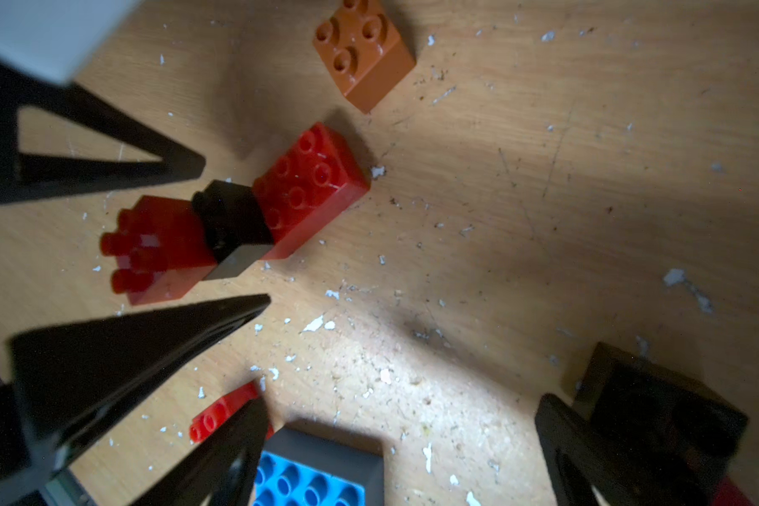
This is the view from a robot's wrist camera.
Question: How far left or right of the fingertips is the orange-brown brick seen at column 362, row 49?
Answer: Left by 0.6 inches

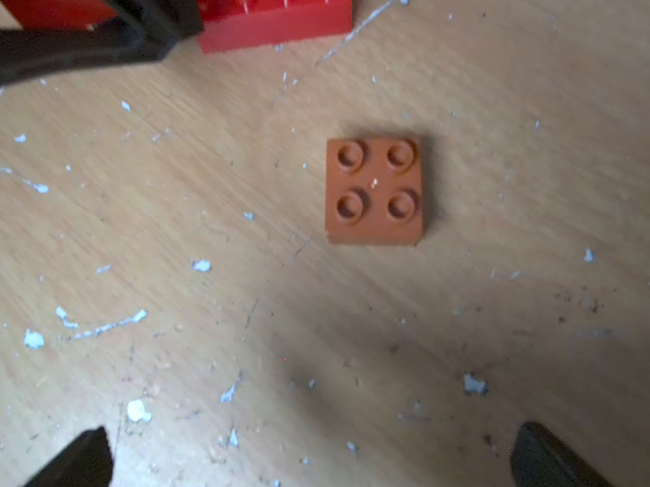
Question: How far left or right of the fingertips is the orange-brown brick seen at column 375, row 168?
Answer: Right by 0.9 inches

